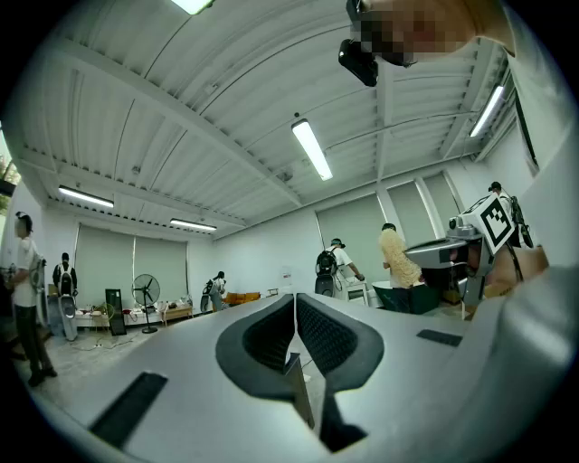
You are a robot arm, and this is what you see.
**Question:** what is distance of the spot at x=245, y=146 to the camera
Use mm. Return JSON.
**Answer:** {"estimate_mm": 1661}

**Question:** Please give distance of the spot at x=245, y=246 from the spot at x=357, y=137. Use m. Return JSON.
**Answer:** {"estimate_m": 4.07}

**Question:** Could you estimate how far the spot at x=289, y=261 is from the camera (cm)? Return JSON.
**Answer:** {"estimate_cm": 350}

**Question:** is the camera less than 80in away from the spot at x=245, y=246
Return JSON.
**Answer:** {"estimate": false}

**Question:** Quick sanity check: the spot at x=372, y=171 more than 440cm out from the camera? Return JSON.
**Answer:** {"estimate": false}

